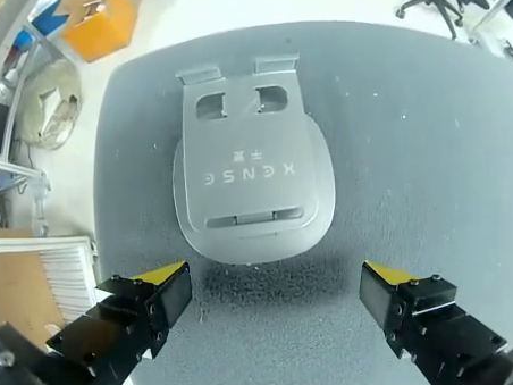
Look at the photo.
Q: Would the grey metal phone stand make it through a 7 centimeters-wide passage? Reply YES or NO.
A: NO.
